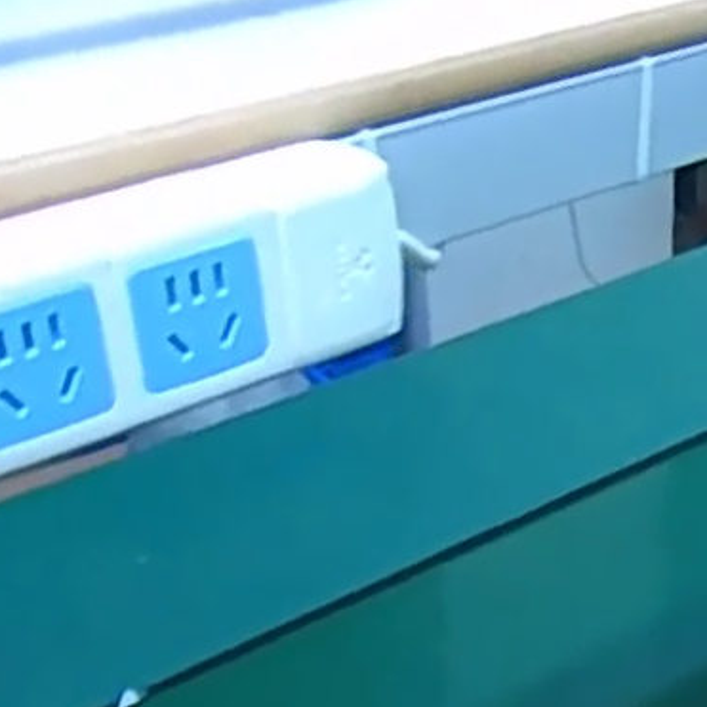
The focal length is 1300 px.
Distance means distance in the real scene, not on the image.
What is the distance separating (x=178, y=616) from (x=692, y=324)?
2.826ft

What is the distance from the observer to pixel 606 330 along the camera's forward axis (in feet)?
6.37

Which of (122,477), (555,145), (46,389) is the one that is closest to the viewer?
(46,389)

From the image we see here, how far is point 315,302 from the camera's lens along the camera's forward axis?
0.34m

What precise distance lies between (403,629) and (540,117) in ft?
3.69

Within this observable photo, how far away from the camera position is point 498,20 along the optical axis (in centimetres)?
46.3

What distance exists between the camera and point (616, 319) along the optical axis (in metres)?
1.96

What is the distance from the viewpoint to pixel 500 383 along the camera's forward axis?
186.5cm

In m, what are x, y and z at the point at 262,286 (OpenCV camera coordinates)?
(-0.023, -0.017, 0.329)

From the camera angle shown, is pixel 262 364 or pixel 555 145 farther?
pixel 555 145

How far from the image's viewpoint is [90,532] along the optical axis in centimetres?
151.1

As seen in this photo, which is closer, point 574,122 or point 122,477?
point 574,122

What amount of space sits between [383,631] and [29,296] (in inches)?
47.38

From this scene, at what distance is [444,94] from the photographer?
0.38m

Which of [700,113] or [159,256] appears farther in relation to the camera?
[700,113]

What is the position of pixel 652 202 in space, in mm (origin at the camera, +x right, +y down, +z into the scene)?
(620, -312, 2654)

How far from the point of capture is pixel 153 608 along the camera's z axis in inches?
61.00

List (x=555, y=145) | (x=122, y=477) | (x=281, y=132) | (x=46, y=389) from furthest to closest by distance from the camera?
(x=122, y=477)
(x=555, y=145)
(x=281, y=132)
(x=46, y=389)

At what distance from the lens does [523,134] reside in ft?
1.31

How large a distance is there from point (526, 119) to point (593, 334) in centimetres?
156.9

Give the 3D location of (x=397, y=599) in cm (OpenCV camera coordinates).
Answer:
(5.1, 28.0, 148.9)

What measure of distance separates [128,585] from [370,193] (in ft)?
4.13

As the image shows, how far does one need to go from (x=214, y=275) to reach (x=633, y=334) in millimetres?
1674
